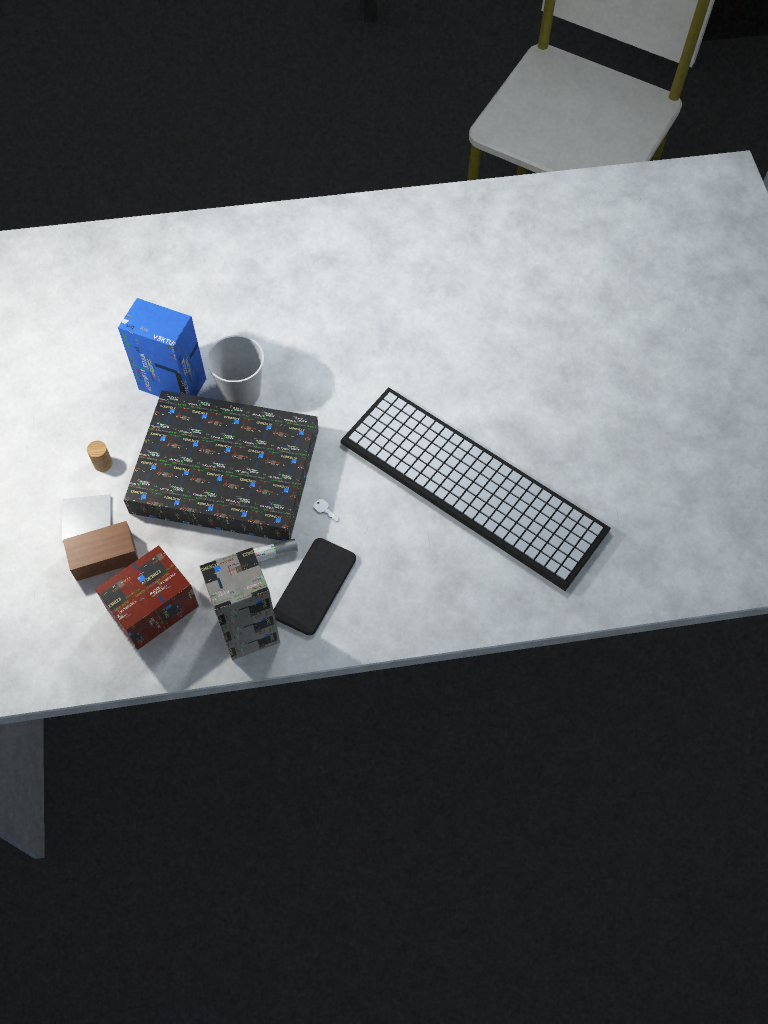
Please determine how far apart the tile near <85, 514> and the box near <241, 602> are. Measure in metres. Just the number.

0.40

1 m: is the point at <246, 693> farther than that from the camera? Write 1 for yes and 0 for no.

1

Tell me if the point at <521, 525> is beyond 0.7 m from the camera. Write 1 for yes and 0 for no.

1

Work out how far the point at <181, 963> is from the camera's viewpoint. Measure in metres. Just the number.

2.23

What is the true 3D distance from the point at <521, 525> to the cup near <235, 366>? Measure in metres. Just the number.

0.54

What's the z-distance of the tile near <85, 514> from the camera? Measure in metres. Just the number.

1.67

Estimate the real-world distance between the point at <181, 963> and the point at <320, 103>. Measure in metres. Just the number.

2.55

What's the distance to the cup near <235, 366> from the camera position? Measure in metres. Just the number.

1.78

